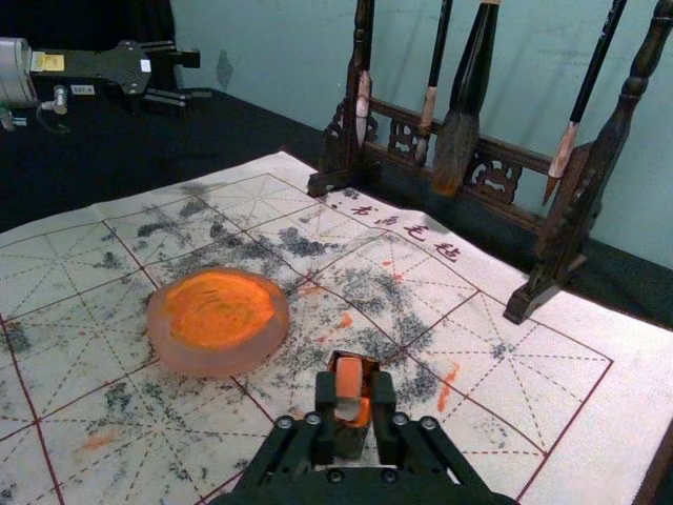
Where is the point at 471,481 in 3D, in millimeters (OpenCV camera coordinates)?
(37, 62, 111)

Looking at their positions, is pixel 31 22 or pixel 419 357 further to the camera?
pixel 31 22

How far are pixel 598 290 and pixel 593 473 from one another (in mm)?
172

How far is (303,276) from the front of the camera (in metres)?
0.342

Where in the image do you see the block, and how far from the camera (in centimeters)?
[347,386], 15.3 centimeters

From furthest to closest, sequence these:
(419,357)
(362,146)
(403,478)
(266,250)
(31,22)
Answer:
(31,22)
(362,146)
(266,250)
(419,357)
(403,478)

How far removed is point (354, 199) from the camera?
1.511 feet

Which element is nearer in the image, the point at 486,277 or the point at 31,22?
the point at 486,277

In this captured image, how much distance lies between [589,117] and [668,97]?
5.7 cm

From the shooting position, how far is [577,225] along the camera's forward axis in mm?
288

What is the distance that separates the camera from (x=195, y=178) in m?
0.492

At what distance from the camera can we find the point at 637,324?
11.79 inches

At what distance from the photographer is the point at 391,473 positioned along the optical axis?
4.03 inches

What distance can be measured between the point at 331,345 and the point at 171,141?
0.445m

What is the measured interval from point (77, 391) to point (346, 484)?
0.214m

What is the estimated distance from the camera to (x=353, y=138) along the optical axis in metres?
0.439

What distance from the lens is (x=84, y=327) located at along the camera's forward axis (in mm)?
284

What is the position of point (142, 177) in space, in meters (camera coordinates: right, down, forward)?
(-0.227, -0.089, 0.489)
